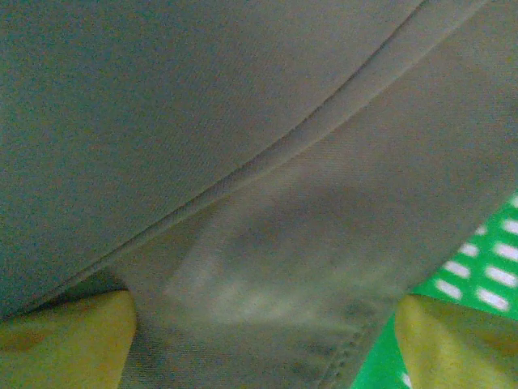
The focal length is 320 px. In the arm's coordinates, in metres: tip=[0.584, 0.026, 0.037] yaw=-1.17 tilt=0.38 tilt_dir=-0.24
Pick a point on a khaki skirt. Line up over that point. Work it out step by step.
Khaki skirt: pixel (243, 162)
Where the gripper would land: (263, 309)
Error right in the image ≈ -0.006 m
Error up in the image ≈ 0.044 m
Image right, in the arm's axes = (cos(yaw), sin(yaw)) = (cos(-1.17), sin(-1.17)) = (0.390, -0.921)
Image up, in the arm's axes = (-sin(yaw), cos(yaw)) = (0.921, 0.390)
Move = error right × image right + error up × image up = -0.006 × (0.390, -0.921) + 0.044 × (0.921, 0.390) = (0.038, 0.023) m
Goal = tip + move = (0.584, 0.026) + (0.038, 0.023) = (0.622, 0.049) m
Length of the move = √(0.038² + 0.023²) = 0.044 m
Lined up to begin with (within 0.02 m)? 0.044 ≥ 0.02, so no
